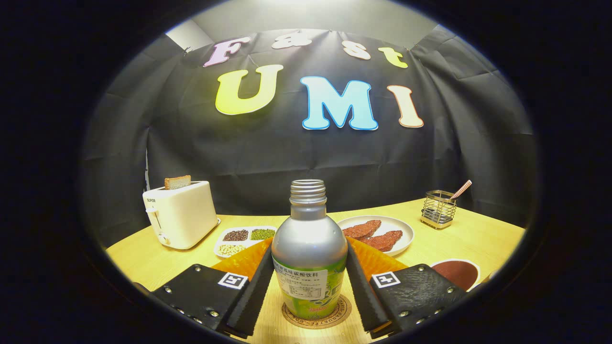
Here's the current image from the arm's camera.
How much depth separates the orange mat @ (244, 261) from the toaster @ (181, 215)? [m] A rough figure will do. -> 0.15
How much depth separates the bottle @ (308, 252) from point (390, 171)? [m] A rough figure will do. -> 0.52
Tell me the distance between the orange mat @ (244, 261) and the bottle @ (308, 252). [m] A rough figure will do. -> 0.05
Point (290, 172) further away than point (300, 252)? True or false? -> true
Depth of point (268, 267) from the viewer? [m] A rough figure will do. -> 0.10
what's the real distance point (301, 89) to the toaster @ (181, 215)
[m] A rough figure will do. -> 0.64
